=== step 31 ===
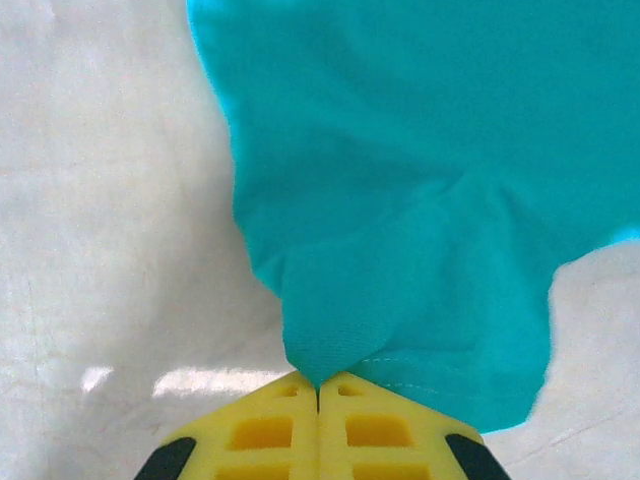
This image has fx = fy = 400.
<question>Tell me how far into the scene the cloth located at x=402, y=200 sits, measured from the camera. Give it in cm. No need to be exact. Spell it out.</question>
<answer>Seventeen centimetres</answer>
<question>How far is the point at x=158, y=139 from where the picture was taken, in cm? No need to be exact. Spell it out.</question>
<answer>Fifteen centimetres</answer>
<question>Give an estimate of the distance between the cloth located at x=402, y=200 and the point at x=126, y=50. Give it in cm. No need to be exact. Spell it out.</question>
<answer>Twelve centimetres</answer>
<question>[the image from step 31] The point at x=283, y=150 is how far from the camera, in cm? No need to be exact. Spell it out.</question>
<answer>Sixteen centimetres</answer>
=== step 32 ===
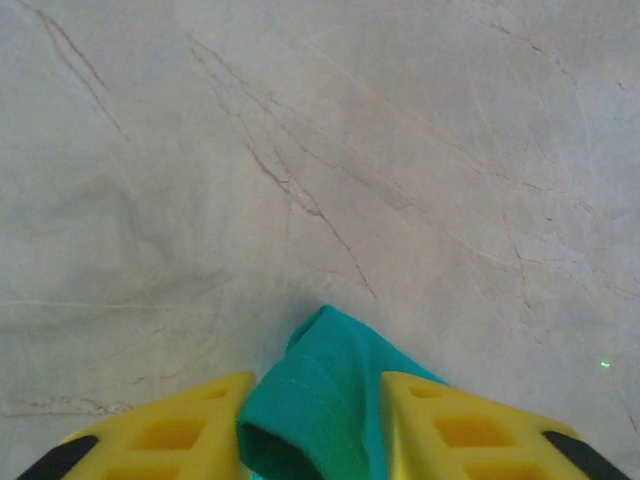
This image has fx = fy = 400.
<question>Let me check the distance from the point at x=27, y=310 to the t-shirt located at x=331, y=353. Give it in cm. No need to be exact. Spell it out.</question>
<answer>Six centimetres</answer>
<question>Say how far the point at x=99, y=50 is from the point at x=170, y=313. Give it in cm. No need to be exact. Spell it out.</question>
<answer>Six centimetres</answer>
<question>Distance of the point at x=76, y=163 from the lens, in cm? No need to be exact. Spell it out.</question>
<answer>Eight centimetres</answer>
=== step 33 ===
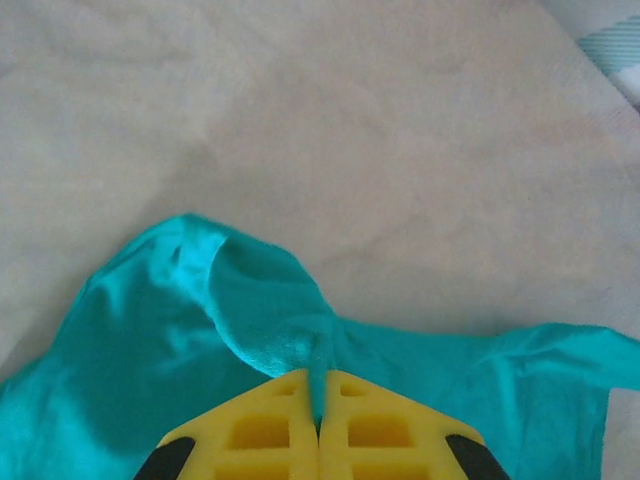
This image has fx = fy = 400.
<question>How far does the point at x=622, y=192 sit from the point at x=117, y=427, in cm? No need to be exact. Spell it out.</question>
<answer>Sixty centimetres</answer>
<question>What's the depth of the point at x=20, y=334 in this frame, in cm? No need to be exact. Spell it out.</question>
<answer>Seventeen centimetres</answer>
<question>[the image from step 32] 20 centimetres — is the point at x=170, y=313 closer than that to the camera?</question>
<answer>Yes</answer>
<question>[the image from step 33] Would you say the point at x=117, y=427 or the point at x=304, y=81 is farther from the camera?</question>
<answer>The point at x=304, y=81</answer>
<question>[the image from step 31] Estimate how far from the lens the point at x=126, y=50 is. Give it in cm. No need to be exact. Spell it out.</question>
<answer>Fifteen centimetres</answer>
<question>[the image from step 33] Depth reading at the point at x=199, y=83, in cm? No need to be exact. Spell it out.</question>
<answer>Twenty-two centimetres</answer>
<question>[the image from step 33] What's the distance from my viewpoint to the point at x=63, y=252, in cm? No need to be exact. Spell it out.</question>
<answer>Eighteen centimetres</answer>
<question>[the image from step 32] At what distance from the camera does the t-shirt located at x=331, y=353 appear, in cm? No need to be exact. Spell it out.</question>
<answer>Nine centimetres</answer>
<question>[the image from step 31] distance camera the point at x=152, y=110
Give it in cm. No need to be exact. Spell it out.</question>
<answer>Fifteen centimetres</answer>
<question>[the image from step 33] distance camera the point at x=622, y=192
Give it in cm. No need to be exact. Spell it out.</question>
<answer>Fifty-one centimetres</answer>
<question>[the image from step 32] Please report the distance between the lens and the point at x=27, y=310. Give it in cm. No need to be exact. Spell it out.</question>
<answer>Eight centimetres</answer>
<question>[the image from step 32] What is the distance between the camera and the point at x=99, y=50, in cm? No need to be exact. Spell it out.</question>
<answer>Eight centimetres</answer>
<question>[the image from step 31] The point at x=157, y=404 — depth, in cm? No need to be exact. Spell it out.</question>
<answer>Sixteen centimetres</answer>
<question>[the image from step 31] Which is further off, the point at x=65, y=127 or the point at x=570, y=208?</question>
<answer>The point at x=570, y=208</answer>
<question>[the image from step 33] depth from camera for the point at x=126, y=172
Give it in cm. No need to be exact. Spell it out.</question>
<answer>Twenty centimetres</answer>
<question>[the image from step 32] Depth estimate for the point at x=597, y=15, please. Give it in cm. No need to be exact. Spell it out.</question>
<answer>Thirteen centimetres</answer>
